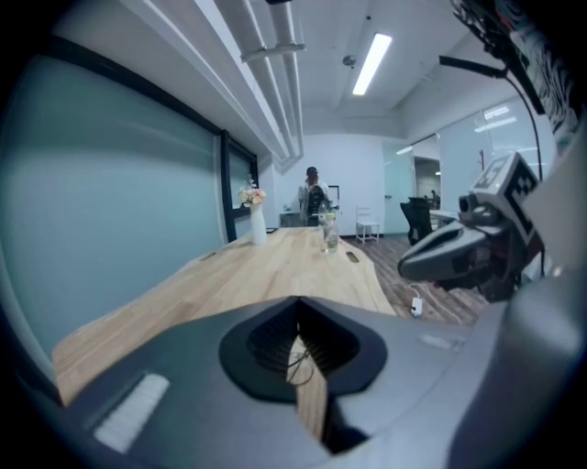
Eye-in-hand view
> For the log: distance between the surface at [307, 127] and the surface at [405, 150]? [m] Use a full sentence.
The distance of the surface at [307, 127] from the surface at [405, 150] is about 2.787 metres.
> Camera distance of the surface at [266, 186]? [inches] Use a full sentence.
Measured from the camera, the surface at [266, 186] is 90.7 inches away.
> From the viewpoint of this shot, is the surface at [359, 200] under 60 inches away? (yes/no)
No
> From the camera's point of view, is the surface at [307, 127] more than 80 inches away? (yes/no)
Yes
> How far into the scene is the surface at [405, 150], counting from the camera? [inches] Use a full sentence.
The distance from the camera to the surface at [405, 150] is 115.0 inches.
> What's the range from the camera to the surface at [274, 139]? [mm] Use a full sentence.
The distance from the camera to the surface at [274, 139] is 2022 millimetres.
